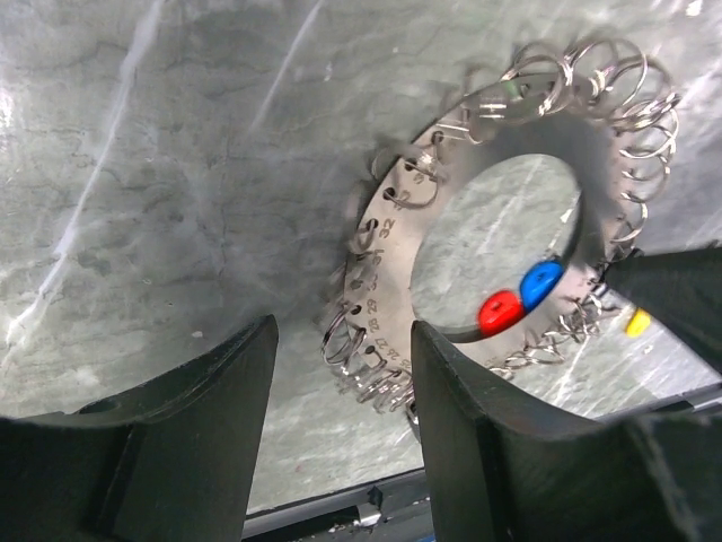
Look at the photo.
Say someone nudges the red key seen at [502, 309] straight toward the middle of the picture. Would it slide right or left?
Left.

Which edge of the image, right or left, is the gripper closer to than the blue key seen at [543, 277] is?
Left.

